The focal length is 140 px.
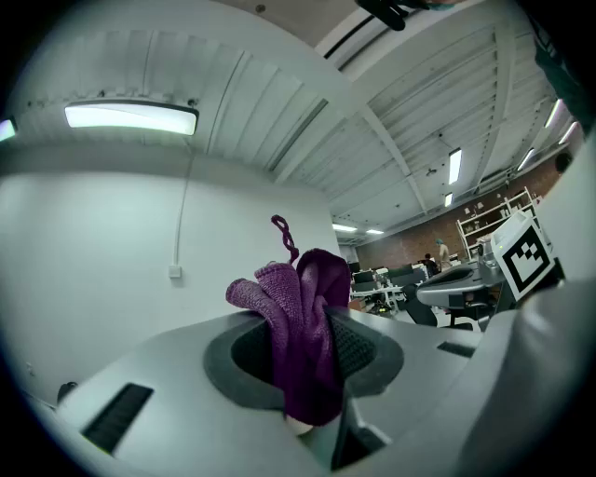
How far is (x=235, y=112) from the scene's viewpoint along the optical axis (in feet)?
2.975

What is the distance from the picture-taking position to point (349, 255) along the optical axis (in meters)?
4.686

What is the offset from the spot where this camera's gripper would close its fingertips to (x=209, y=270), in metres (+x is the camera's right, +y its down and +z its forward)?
(-0.691, 0.209, 0.847)

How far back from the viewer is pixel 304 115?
3.498 feet

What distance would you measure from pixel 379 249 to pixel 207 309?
220.68 inches

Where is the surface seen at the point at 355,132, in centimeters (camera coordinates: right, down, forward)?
(62.9, -116.6, 130.9)

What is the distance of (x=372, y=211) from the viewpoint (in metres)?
3.505

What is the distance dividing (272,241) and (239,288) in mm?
1308

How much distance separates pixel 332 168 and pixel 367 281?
9.574ft

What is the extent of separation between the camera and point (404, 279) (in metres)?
2.642

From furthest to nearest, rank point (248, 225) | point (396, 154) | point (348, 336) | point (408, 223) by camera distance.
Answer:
1. point (408, 223)
2. point (396, 154)
3. point (248, 225)
4. point (348, 336)

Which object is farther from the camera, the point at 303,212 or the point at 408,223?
the point at 408,223

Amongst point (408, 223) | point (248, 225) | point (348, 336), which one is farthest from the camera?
point (408, 223)

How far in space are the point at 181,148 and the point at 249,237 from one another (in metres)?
1.177

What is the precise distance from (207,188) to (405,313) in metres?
4.293

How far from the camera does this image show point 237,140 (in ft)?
3.893

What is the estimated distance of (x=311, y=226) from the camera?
1810 mm

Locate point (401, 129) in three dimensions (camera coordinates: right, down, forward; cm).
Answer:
(118.7, -123.5, 117.7)

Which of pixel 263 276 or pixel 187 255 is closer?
pixel 263 276

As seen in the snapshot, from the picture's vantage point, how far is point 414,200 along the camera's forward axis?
3126mm

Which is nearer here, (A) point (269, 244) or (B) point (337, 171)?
(A) point (269, 244)

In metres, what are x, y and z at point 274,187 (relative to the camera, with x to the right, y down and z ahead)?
(-0.302, -0.590, 1.635)

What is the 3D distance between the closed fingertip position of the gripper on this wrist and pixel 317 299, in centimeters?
1.0

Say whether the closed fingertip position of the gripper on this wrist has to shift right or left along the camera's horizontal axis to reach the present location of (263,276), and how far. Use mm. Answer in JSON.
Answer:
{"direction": "left", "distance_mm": 34}

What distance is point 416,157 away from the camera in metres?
1.580

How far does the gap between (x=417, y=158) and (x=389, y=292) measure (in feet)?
10.062

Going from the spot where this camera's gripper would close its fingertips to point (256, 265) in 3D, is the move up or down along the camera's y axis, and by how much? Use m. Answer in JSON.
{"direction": "down", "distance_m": 0.202}
